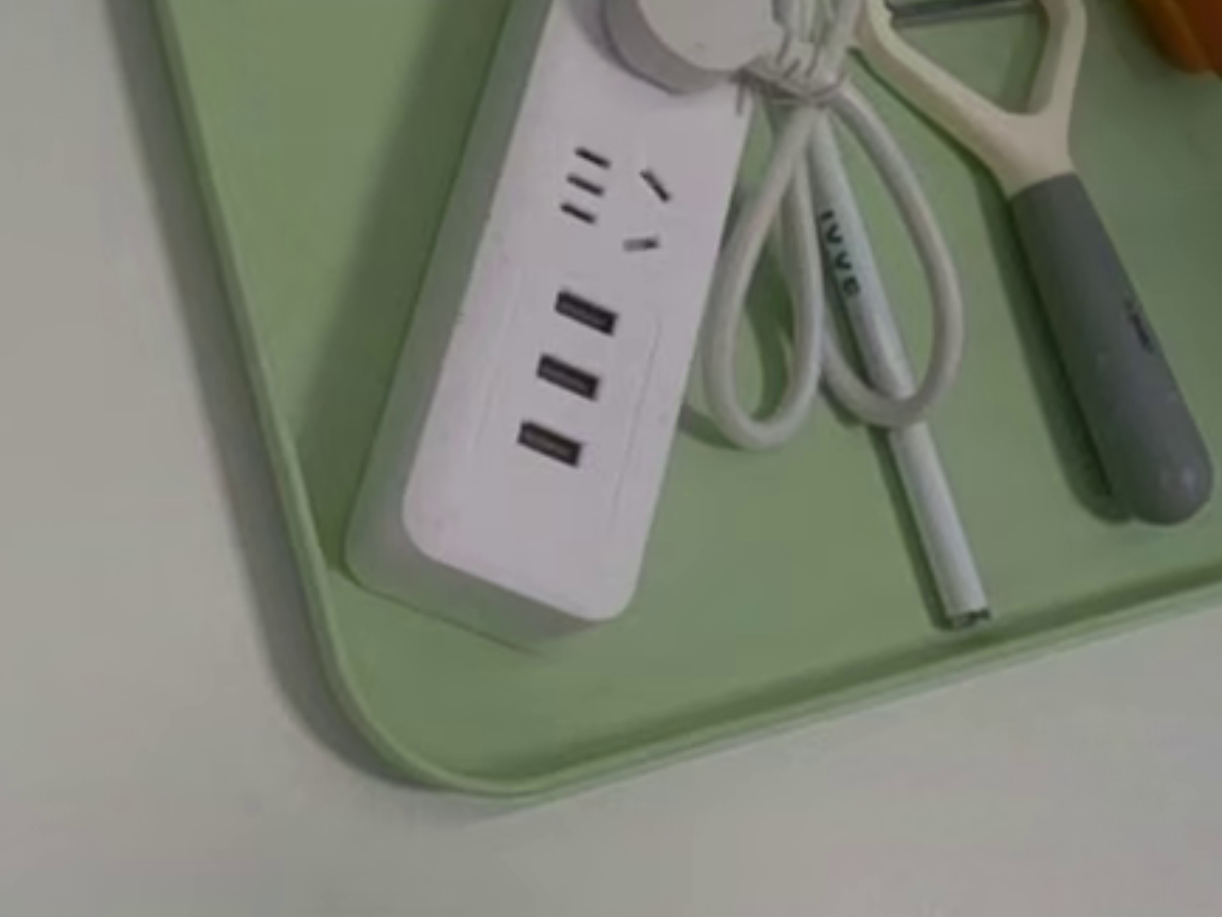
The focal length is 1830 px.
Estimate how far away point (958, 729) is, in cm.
39.6
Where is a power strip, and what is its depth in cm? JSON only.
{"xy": [571, 263], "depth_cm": 34.7}
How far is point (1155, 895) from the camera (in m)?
0.406
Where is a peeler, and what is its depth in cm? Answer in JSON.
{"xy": [1110, 356], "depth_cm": 41.4}
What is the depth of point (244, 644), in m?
0.338
